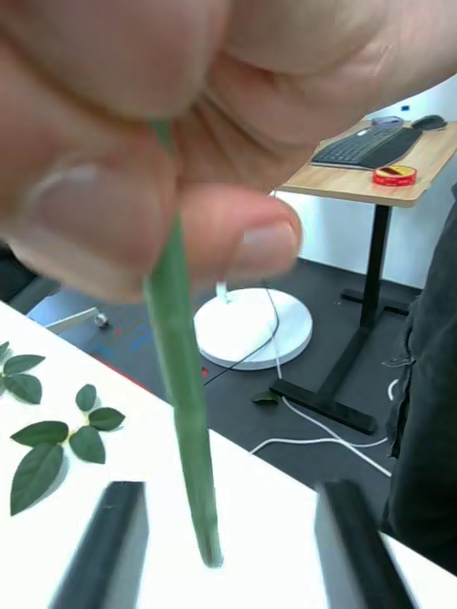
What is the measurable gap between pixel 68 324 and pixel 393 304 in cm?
158.7

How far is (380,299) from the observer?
180.2cm

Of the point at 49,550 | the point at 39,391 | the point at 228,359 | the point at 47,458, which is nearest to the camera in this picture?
the point at 49,550

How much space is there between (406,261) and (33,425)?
5.892 feet

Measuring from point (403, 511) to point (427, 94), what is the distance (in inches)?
54.91

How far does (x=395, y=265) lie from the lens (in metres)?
1.837

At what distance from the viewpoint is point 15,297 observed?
1.175 meters

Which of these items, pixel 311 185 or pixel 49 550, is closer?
pixel 49 550

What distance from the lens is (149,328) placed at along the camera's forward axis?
5.981 ft

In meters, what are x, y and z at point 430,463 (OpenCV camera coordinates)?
(0.291, 0.222, 0.520)

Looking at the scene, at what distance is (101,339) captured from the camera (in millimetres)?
1790

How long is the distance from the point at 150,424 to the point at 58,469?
107mm

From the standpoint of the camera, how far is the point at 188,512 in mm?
356

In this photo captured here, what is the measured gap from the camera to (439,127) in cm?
111.2

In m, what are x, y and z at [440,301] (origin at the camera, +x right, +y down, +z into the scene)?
(0.260, -0.006, 0.446)

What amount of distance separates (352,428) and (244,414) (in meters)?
0.377

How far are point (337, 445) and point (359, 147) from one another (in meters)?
0.921

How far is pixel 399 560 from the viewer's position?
30.9 cm

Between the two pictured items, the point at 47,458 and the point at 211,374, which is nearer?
the point at 47,458

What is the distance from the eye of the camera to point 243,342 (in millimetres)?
1601

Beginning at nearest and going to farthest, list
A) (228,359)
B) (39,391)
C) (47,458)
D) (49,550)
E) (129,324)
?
1. (49,550)
2. (47,458)
3. (39,391)
4. (228,359)
5. (129,324)

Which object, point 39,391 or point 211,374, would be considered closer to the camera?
point 39,391

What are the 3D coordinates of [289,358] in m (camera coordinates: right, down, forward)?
(0.272, 0.216, 1.542)
